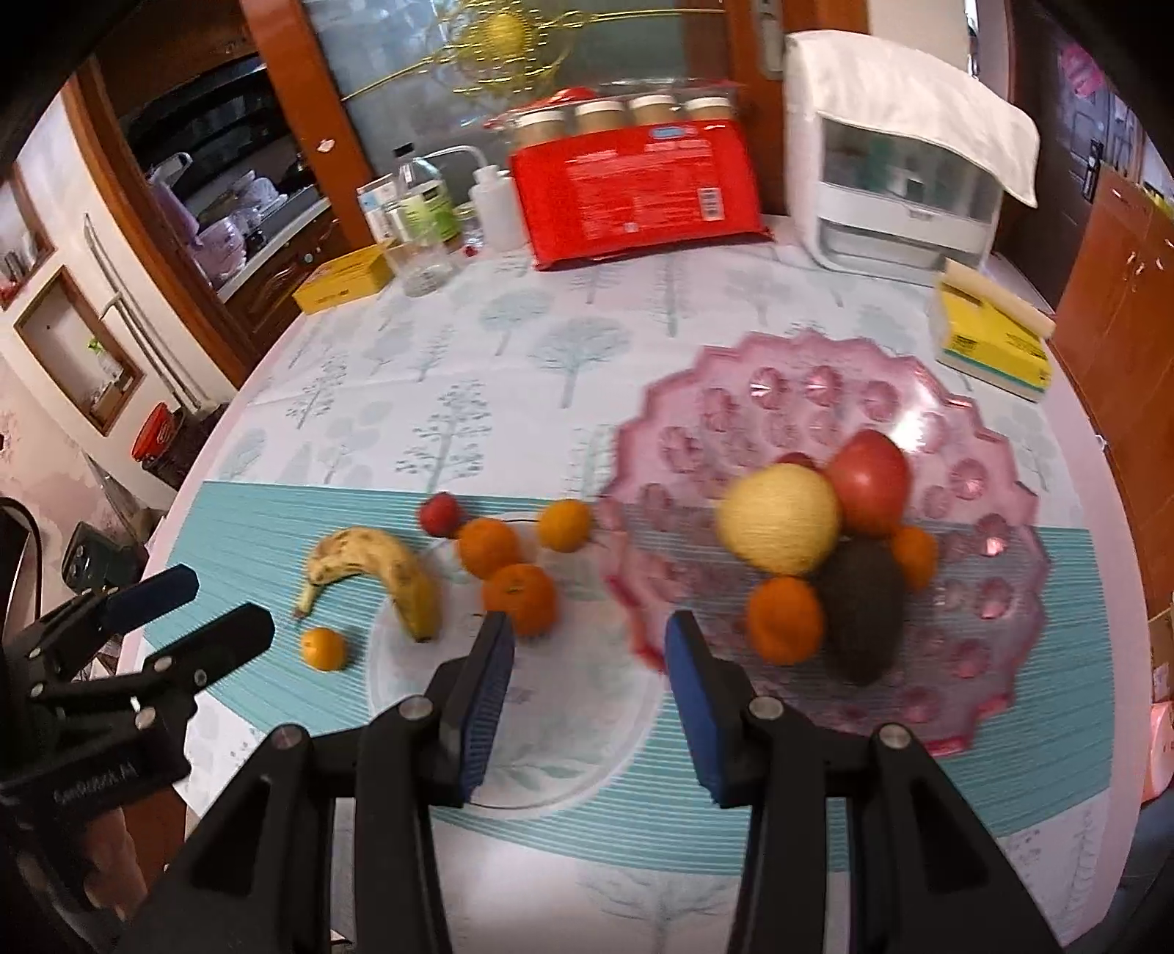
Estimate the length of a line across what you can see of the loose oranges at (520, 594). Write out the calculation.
True size ≈ 4.6 cm
Endpoints: (494, 573), (555, 623)
Size in pixels = √((555 - 494)² + (623 - 573)²) = 79 px
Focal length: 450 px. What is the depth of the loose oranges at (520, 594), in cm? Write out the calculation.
Depth = focal length · true size / size in pixels = 450 · 4.6 / 79 = 26.2 cm
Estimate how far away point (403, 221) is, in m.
0.557
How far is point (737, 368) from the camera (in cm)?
27.7
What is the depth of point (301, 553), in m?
0.338
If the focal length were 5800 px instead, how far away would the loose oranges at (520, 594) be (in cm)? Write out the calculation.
Depth = focal length · true size / size in pixels = 5800 · 4.6 / 79 = 337.7 cm
